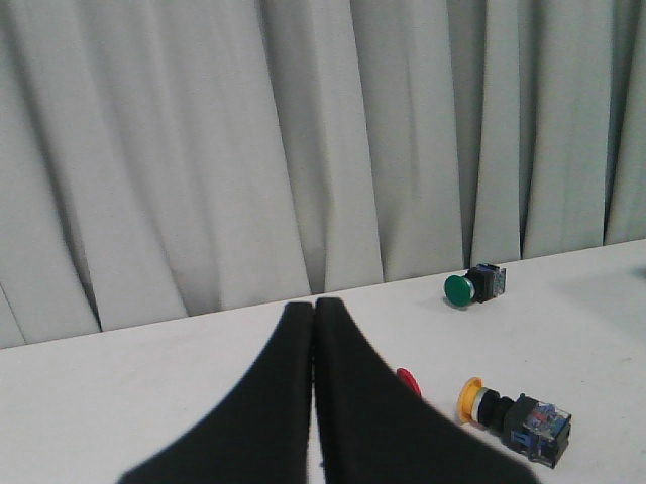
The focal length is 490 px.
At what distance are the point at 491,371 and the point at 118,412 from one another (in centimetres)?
36.4

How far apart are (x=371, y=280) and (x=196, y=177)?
27.3 centimetres

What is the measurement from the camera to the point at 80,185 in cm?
56.6

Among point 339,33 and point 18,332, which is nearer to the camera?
point 339,33

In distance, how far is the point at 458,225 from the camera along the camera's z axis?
0.677 metres

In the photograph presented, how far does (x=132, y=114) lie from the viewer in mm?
566

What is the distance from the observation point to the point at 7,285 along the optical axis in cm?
59.4

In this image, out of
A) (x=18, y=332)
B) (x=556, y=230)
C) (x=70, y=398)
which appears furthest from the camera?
(x=556, y=230)

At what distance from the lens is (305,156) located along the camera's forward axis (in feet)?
2.066

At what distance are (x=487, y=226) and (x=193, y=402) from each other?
43.3 cm

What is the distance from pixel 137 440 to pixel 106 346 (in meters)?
0.202

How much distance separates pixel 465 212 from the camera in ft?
2.248

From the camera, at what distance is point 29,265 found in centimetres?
58.9

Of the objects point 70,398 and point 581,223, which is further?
point 581,223

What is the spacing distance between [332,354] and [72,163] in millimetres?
550

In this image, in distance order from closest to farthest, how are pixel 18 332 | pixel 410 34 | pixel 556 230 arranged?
pixel 410 34 < pixel 18 332 < pixel 556 230

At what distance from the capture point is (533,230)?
692mm

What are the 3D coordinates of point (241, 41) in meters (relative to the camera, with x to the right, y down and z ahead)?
(-0.090, -0.196, 0.548)

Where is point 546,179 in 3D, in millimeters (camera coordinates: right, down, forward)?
(296, -53, 661)

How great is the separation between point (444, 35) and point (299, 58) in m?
0.173

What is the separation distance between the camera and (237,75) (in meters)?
0.561

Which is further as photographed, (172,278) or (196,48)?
(172,278)

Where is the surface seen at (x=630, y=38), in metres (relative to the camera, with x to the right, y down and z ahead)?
(0.392, -0.231, 0.636)
